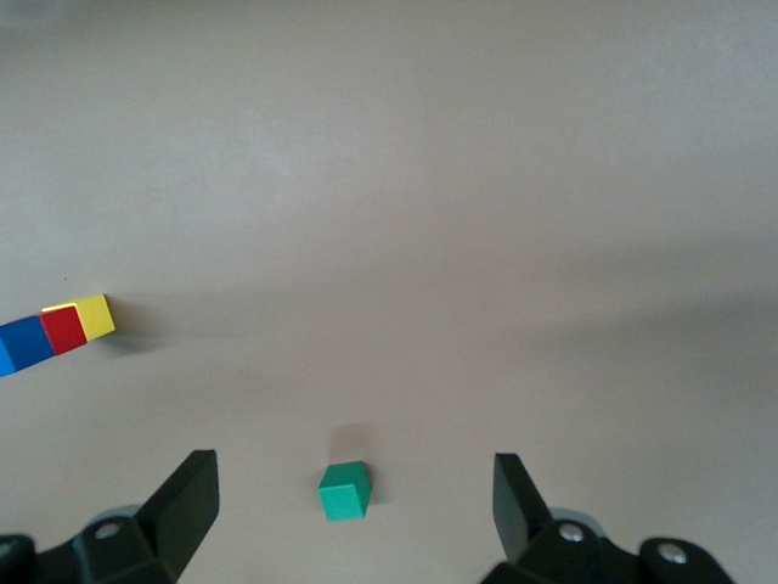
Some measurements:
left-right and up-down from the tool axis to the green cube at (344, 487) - left 4 centimetres, down 22 centimetres
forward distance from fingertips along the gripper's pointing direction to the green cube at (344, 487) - 38 centimetres
